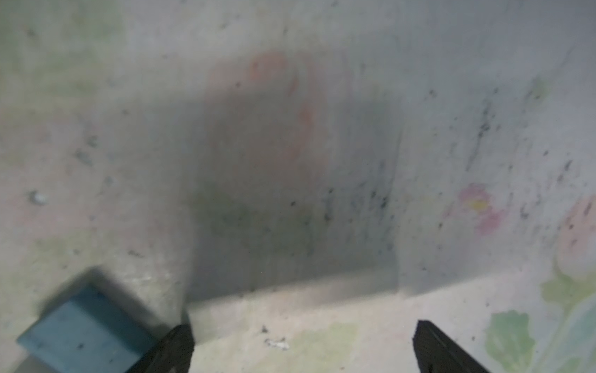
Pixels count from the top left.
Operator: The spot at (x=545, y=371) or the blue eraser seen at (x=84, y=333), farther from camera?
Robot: The spot at (x=545, y=371) is the more distant one.
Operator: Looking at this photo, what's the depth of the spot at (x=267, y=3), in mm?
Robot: Maybe 72 millimetres.
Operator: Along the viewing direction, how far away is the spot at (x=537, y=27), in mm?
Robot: I'd estimate 87 millimetres.
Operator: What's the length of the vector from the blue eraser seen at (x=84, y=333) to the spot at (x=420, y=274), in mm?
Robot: Approximately 130 millimetres.
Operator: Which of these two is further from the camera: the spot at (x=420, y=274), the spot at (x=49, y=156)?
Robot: The spot at (x=420, y=274).
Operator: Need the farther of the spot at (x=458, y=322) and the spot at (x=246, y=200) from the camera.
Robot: Farther: the spot at (x=458, y=322)
